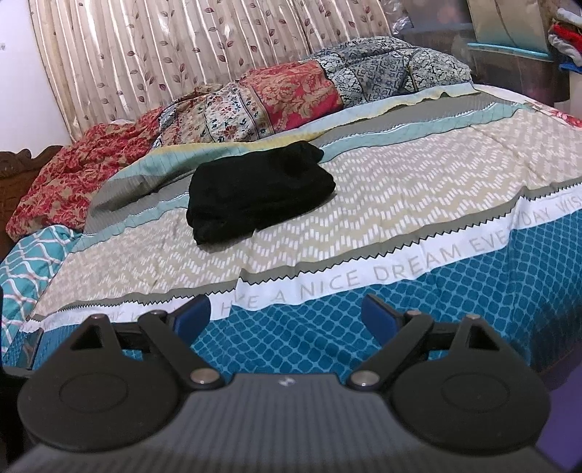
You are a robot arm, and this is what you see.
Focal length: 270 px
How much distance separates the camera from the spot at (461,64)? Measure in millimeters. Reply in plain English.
Along the camera's viewing axis, the spot at (461,64) is 615 millimeters out.
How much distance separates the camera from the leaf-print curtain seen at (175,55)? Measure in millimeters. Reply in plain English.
Along the camera's viewing axis, the leaf-print curtain seen at (175,55) is 1070 millimeters out.
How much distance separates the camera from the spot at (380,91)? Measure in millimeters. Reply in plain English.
Along the camera's viewing axis, the spot at (380,91) is 706 millimeters out.
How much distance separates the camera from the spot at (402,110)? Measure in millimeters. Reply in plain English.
Along the camera's viewing axis, the spot at (402,110) is 597 millimeters out.
